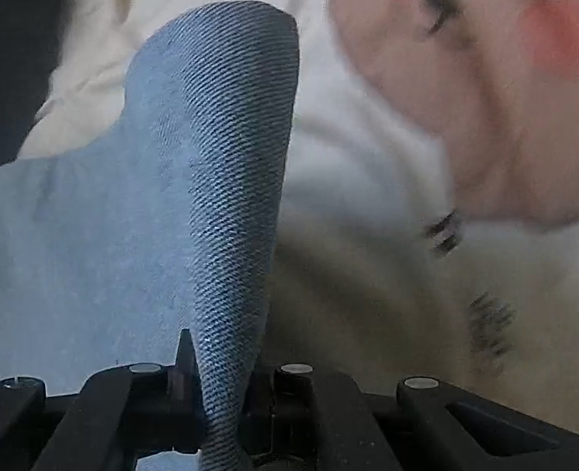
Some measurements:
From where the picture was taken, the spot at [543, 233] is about 192 millimetres away.
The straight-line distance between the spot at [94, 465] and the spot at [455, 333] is 166 millimetres.
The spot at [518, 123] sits 201 millimetres from the camera.
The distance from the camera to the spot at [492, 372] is 196 millimetres.
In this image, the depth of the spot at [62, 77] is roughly 397 millimetres.
